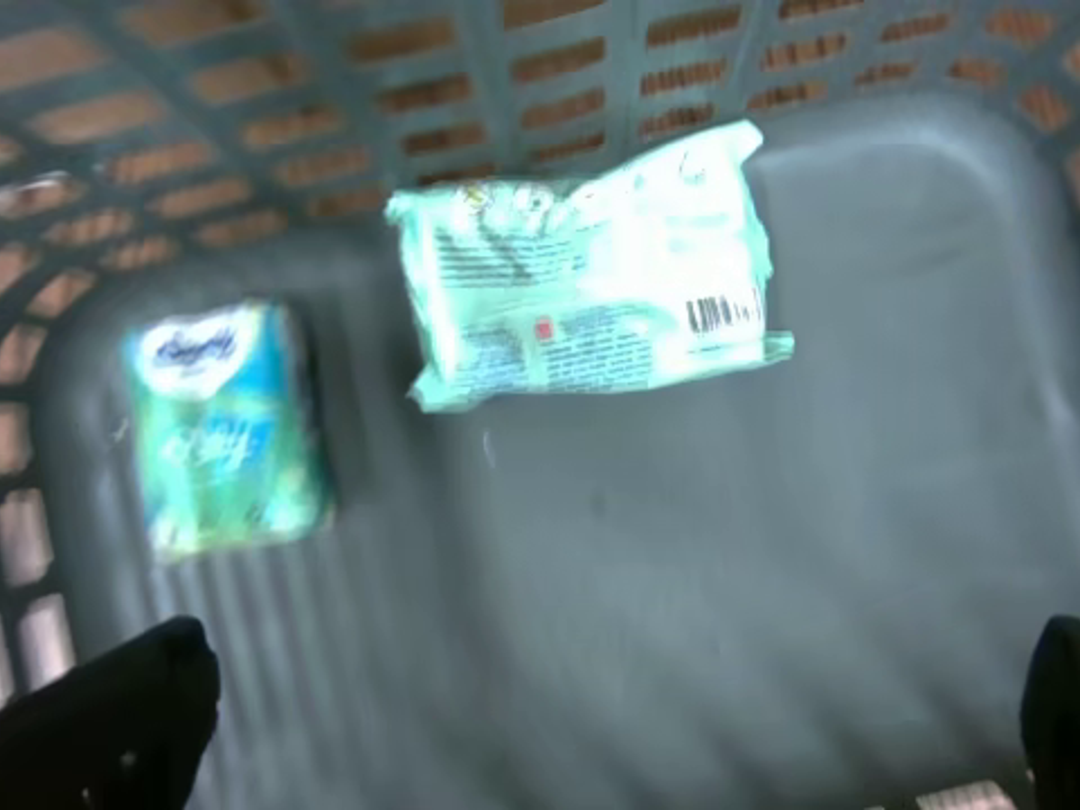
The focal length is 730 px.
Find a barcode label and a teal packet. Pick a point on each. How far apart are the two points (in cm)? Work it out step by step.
Barcode label: at (718, 313), depth ≈ 23.5 cm
Teal packet: at (228, 453), depth ≈ 22.8 cm
Gap across the image ≈ 16.1 cm
Depth gap = 23.5 - 22.8 = 0.7 cm
Straight-line distance = sqrt(gap across the image^2 + depth gap^2) = sqrt(16.1^2 + 0.7^2) = 16.1 cm
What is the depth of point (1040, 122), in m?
0.24
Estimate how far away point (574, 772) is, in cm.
24.9
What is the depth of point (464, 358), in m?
0.22
